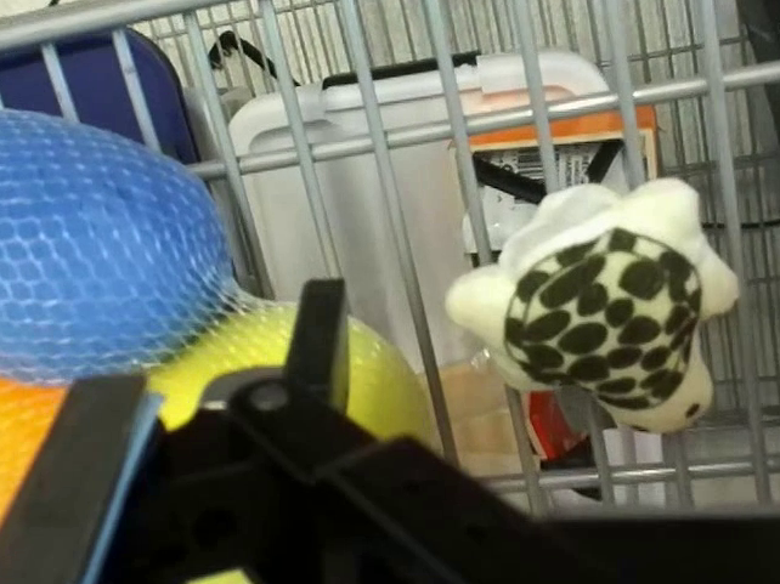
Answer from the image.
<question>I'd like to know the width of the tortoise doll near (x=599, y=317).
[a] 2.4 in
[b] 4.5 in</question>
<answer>a</answer>
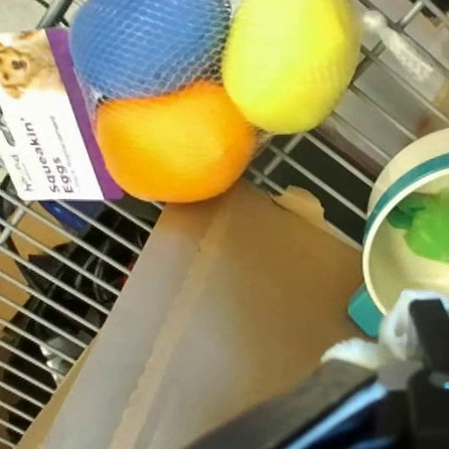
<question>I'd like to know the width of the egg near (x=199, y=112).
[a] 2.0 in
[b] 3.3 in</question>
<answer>b</answer>
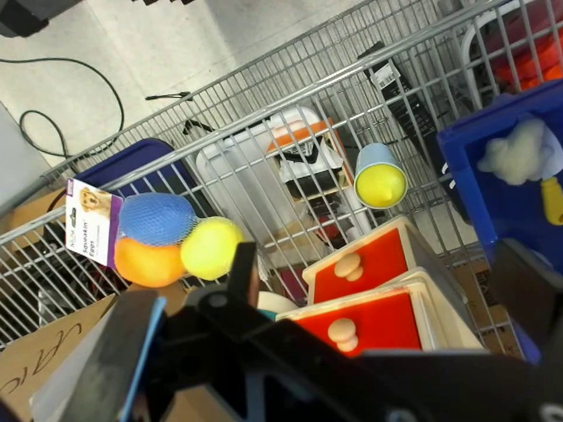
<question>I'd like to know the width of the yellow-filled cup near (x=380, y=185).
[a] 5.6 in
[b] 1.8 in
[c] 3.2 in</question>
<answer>b</answer>
